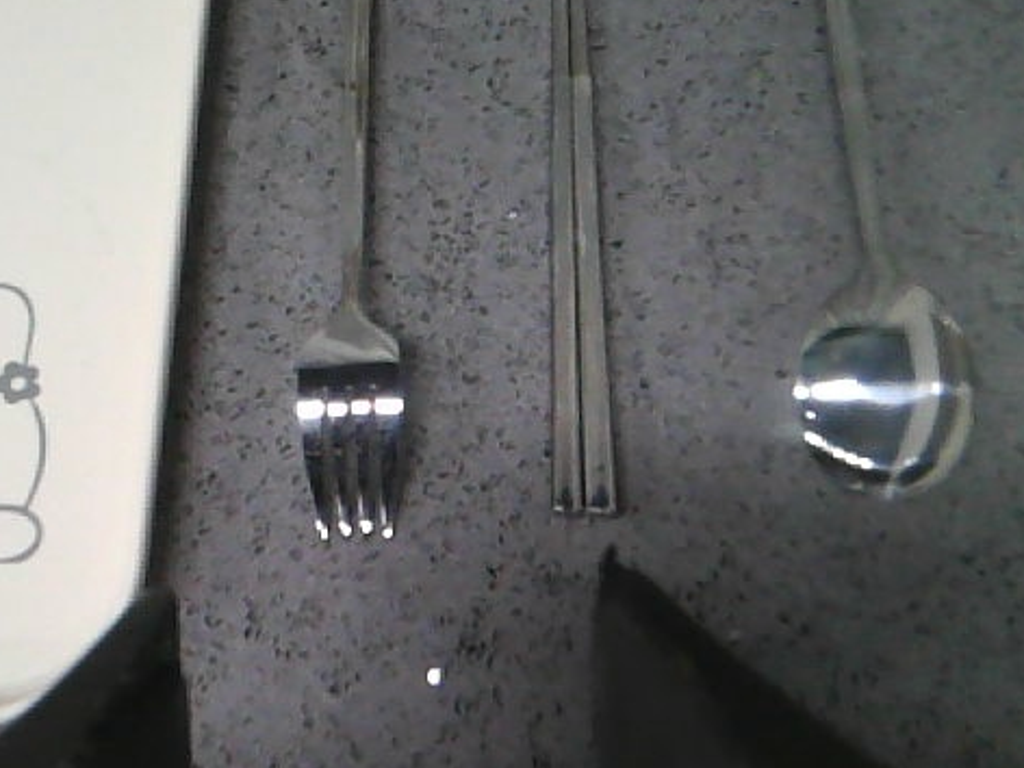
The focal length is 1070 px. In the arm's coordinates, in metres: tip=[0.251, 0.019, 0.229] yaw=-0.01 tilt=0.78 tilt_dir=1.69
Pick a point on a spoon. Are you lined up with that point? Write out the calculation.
Spoon: pixel (884, 385)
Where the gripper would land if it went straight down: (467, 744)
Offset right in the image ≈ 0.096 m
Offset up in the image ≈ 0.073 m
Image right, in the arm's axes = (cos(yaw), sin(yaw)) = (cos(-0.01), sin(-0.01)) = (1.000, -0.010)
Image up, in the arm's axes = (-sin(yaw), cos(yaw)) = (0.010, 1.000)
Move = offset right × image right + offset up × image up = 0.096 × (1.000, -0.010) + 0.073 × (0.010, 1.000) = (0.097, 0.072) m
Goal = tip + move = (0.251, 0.019) + (0.097, 0.072) = (0.348, 0.091) m
Length of the move = √(0.097² + 0.072²) = 0.121 m
Lined up (within 0.02 m)? 0.121 ≥ 0.02, so no
